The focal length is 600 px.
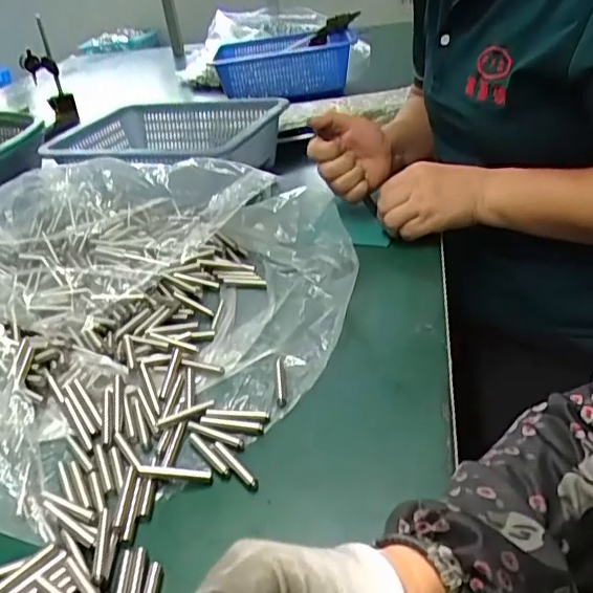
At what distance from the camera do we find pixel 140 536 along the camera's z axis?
0.37 m

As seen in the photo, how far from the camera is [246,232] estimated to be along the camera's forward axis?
67.9 centimetres

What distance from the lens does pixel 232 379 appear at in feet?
1.60

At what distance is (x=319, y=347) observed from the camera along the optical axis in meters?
0.51

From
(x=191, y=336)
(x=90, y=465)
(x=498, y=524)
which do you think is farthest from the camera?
(x=191, y=336)

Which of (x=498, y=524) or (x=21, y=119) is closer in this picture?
(x=498, y=524)

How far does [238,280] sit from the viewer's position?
0.63 metres

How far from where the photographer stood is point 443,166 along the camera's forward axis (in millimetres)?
634

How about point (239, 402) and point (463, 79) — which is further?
point (463, 79)

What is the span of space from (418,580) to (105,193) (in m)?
0.54

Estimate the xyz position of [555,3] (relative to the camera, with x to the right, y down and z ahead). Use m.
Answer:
(0.230, -0.260, 0.531)

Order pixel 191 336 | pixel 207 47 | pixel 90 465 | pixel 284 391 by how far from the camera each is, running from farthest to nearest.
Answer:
pixel 207 47 → pixel 191 336 → pixel 284 391 → pixel 90 465

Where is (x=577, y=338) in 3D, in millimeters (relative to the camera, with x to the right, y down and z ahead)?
(325, 49, 692)

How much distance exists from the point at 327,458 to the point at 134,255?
0.33 metres

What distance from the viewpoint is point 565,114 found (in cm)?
55.6

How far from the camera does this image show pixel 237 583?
208mm

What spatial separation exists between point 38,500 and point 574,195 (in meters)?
0.53

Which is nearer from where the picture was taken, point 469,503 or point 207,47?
point 469,503

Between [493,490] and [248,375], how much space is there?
250mm

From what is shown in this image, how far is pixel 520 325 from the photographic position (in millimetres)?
695

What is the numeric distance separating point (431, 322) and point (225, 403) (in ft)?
0.65

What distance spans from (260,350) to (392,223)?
0.23 metres

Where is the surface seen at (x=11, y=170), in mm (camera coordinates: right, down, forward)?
(-411, -182, 861)
